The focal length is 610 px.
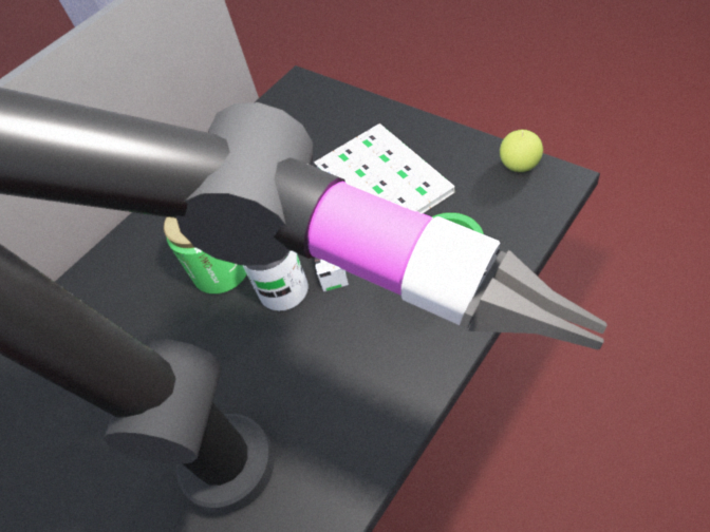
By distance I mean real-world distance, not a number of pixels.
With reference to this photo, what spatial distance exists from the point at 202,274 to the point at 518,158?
0.508 meters

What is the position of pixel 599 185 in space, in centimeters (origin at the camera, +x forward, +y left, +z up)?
(186.9, -75.9, 25.1)

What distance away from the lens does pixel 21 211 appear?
1.093m

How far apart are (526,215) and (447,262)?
1.851ft

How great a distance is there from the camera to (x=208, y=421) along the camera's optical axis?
630 millimetres

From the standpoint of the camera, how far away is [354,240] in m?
0.426

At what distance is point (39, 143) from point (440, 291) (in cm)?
26.8

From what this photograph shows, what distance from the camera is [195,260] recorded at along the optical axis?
0.858 m

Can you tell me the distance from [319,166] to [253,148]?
1.959ft

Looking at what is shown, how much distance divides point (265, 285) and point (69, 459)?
0.339 m

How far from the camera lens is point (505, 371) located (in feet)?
5.120

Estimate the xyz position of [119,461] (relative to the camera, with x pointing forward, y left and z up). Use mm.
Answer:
(797, 302, -252)

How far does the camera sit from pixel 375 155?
3.391 ft

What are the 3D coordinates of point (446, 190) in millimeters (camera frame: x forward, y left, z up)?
(963, -145, 120)

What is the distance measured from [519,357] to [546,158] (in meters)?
0.727

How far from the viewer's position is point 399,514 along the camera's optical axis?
139.7 centimetres

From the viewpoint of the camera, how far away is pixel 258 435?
2.461ft

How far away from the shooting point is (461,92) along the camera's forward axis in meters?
2.224
